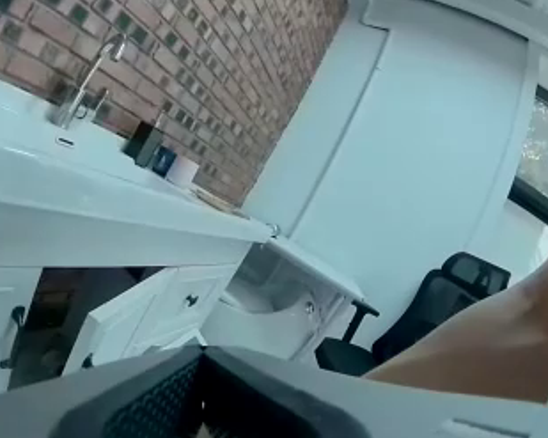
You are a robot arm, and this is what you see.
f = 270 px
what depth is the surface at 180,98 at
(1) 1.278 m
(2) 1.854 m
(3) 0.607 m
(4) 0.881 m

(4) 0.881 m

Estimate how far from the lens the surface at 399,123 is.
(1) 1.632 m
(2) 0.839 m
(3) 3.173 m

(1) 1.632 m

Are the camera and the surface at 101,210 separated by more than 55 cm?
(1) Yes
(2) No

(2) No

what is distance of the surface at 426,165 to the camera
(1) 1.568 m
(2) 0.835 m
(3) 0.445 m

(1) 1.568 m

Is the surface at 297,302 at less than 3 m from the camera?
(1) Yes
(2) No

(1) Yes

